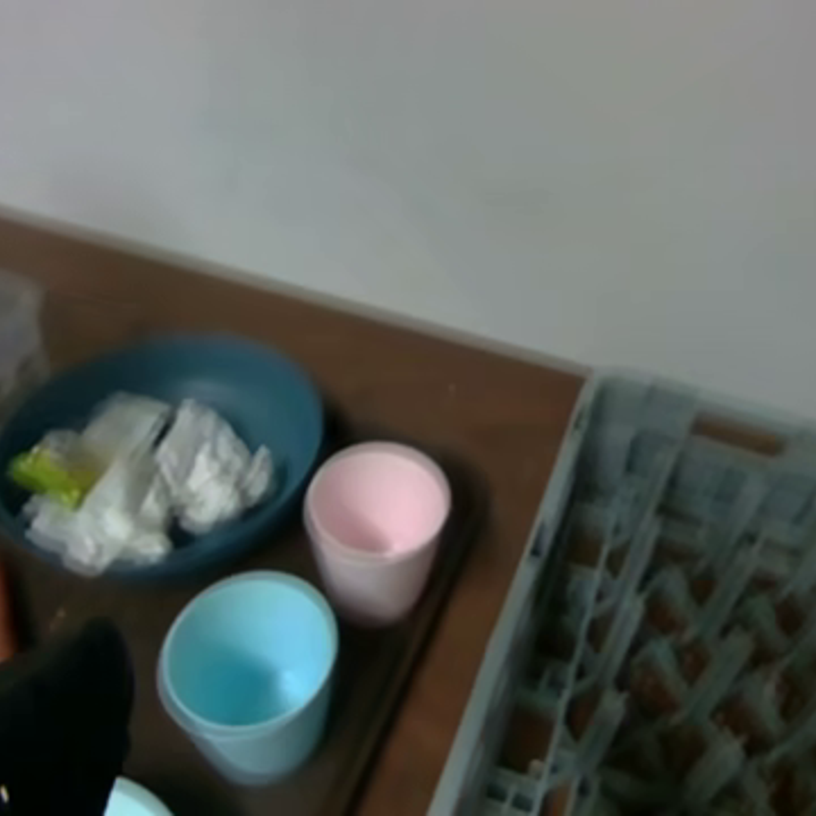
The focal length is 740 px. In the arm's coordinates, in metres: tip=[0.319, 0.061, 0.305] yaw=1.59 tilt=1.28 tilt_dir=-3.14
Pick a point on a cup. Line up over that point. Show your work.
Cup: at (377, 499)
Going straight down, the gripper lands: below the image
Gap right in the image: about -0.046 m
Gap up in the image: about 0.239 m
Image right, in the arm's axes = (cos(yaw), sin(yaw)) = (cos(1.59), sin(1.59)) = (-0.019, 1.000)
Image up, in the arm's axes = (-sin(yaw), cos(yaw)) = (-1.000, -0.019)
Move = gap right * image right + gap up * image up = -0.046 * (-0.019, 1.000) + 0.239 * (-1.000, -0.019) = (-0.238, -0.051) m
New position = tip + move = (0.319, 0.061) + (-0.238, -0.051) = (0.081, 0.010) m
Length of the move = sqrt((-0.238)^2 + (-0.051)^2) = 0.243 m
Lined up to begin with (within 0.02 m)? 0.243 >= 0.02, so no
